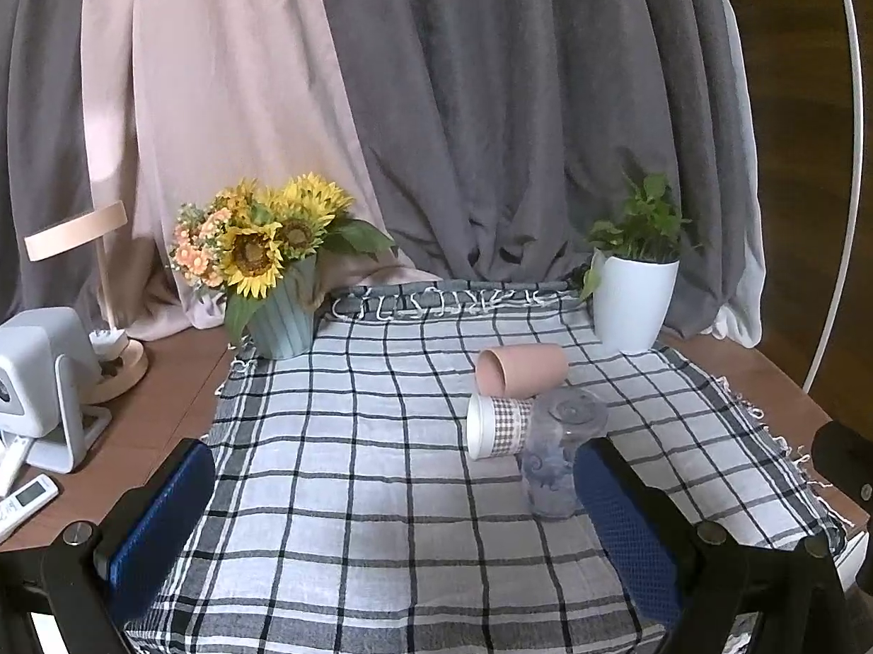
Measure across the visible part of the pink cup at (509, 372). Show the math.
Real size ≈ 12.3 cm
Opposite edges: (475, 375), (567, 367)
Apparent size = √((567 - 475)² + (375 - 367)²) = 92 px
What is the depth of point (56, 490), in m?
0.390
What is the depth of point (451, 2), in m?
0.536
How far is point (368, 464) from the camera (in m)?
0.458
